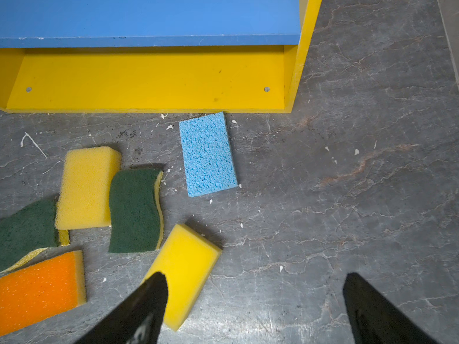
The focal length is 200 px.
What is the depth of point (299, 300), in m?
0.270
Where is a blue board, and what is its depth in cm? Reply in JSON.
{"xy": [31, 20], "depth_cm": 21.6}
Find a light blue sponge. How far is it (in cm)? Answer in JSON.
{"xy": [205, 141], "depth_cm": 31.6}
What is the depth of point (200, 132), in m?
0.320
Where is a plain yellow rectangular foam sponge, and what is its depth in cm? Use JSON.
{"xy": [187, 258], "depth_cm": 25.9}
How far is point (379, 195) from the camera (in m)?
0.301
